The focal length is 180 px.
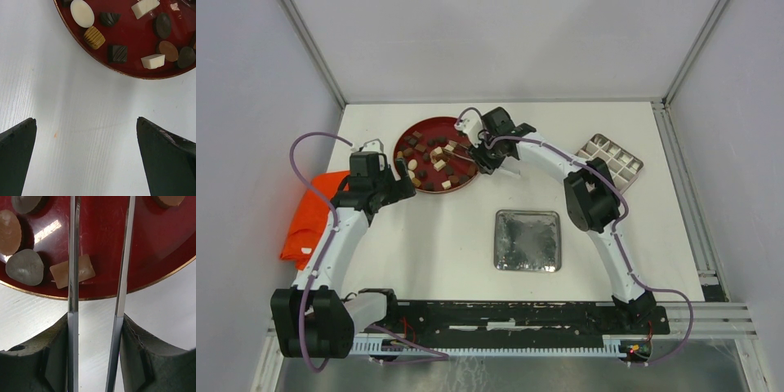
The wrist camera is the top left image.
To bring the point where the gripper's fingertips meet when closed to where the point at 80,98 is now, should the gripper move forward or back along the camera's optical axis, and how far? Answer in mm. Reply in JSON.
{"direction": "forward", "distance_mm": 119}

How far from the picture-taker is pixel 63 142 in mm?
269

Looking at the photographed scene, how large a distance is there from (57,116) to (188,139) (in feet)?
0.783

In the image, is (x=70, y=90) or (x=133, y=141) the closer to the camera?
(x=70, y=90)

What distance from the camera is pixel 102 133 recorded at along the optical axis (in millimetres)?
284

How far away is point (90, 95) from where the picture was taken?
27.2cm

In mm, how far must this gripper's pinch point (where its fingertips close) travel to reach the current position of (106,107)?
134

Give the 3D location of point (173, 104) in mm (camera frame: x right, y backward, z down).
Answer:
(129, -311, 12)

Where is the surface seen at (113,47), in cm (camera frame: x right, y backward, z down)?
(2.2, -25.5, -7.3)

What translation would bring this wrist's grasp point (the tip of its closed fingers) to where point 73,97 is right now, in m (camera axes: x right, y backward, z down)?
(-0.027, -0.117, -0.020)

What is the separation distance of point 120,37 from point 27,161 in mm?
218

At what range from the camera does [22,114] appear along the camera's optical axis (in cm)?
24.9

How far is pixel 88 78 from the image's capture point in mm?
268

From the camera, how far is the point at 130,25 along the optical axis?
27.2 cm

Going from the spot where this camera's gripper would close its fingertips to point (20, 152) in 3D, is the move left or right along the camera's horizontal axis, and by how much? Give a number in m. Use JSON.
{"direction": "left", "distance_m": 0.039}

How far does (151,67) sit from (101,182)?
20.1 cm

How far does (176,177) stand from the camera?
8.4 cm

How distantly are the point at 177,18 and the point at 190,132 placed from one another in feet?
0.649

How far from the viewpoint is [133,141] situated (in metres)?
0.300

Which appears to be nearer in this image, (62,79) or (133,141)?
(62,79)

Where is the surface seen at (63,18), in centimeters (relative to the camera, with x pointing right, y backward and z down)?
(-4.4, -22.4, -10.1)

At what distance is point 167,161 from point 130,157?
8.70 inches

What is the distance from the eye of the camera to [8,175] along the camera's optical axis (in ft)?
0.302

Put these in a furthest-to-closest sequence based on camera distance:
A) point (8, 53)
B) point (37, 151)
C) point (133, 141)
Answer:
point (133, 141) → point (37, 151) → point (8, 53)

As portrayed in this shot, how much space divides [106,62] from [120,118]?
0.092 meters

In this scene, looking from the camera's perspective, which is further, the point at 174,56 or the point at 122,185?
the point at 122,185

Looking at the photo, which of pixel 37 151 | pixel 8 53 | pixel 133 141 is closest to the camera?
pixel 8 53
